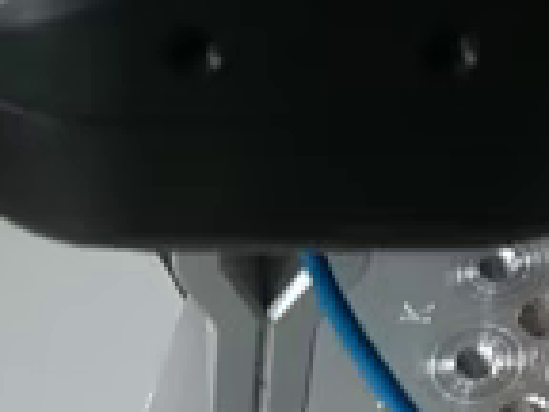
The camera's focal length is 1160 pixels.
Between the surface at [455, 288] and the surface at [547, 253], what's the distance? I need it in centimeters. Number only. 1.7
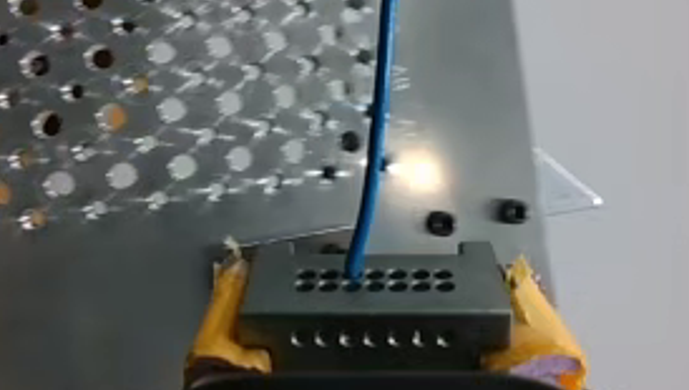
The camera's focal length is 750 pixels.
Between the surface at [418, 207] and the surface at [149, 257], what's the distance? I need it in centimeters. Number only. 9.8
